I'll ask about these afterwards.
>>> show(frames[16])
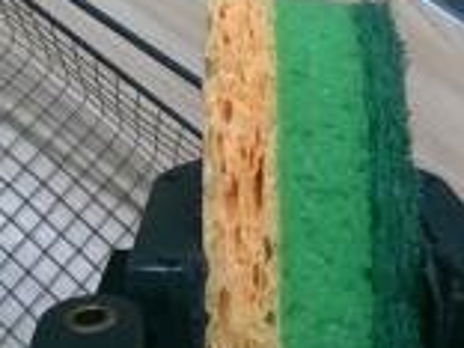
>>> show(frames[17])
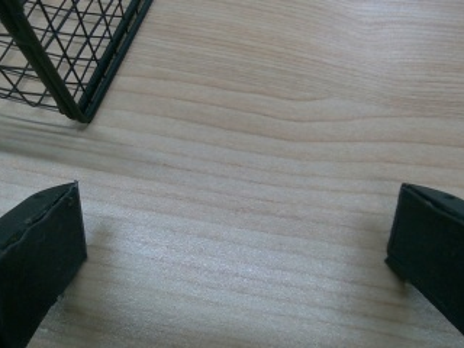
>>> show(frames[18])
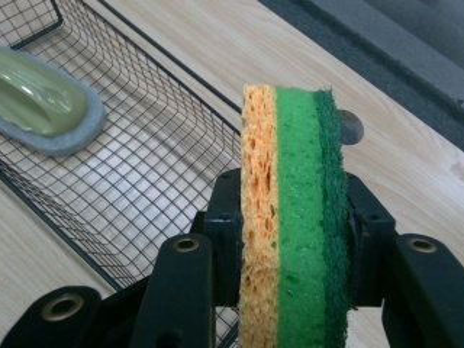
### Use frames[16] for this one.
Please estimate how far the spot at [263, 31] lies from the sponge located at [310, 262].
3 centimeters

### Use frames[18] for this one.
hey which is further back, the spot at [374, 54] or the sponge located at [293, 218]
the spot at [374, 54]

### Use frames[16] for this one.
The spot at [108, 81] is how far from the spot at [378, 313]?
32 centimeters

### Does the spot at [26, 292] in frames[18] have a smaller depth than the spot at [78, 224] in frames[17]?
no

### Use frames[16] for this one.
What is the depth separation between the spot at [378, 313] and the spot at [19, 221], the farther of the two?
25 centimeters

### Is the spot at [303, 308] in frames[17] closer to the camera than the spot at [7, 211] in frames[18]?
yes

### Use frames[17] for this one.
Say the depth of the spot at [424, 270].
8 centimeters

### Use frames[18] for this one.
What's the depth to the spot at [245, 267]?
7 centimeters

